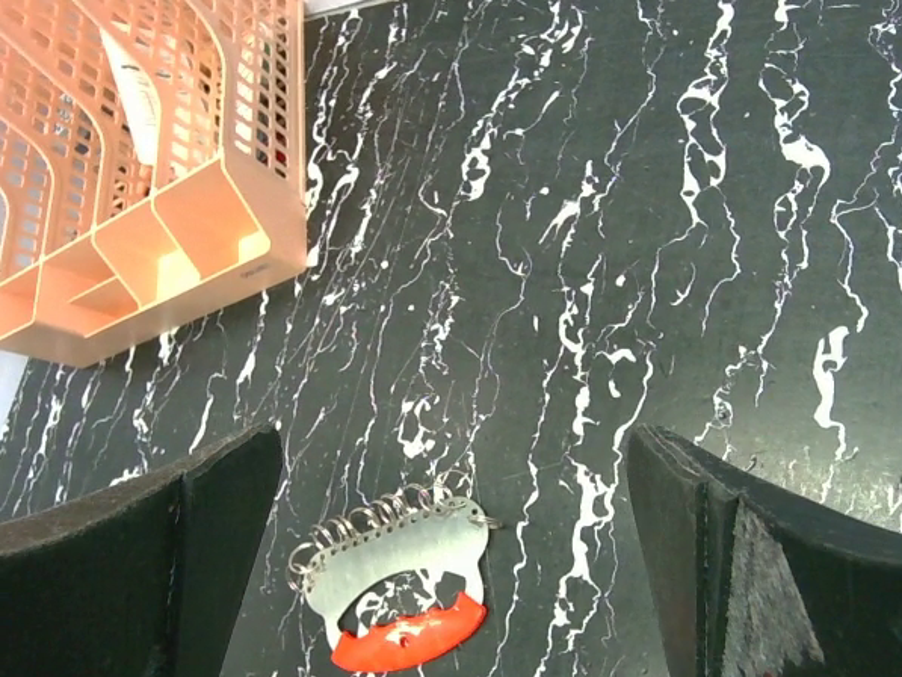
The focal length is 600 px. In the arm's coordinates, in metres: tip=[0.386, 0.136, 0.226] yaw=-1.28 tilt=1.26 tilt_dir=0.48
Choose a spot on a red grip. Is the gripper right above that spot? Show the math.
Red grip: pixel (408, 642)
Where the gripper would land: (651, 506)
Offset right in the picture ≈ -0.155 m
Offset up in the picture ≈ -0.075 m
Picture right, in the arm's axes = (cos(yaw), sin(yaw)) = (cos(-1.28), sin(-1.28)) = (0.287, -0.958)
Picture up, in the arm's axes = (-sin(yaw), cos(yaw)) = (0.958, 0.287)
Move = offset right × picture right + offset up × picture up = -0.155 × (0.287, -0.958) + (-0.075) × (0.958, 0.287) = (-0.116, 0.127) m
Goal = tip + move = (0.386, 0.136) + (-0.116, 0.127) = (0.270, 0.263) m
Distance to move = √((-0.116)² + 0.127²) = 0.172 m
Lined up (within 0.02 m)? 0.172 ≥ 0.02, so no
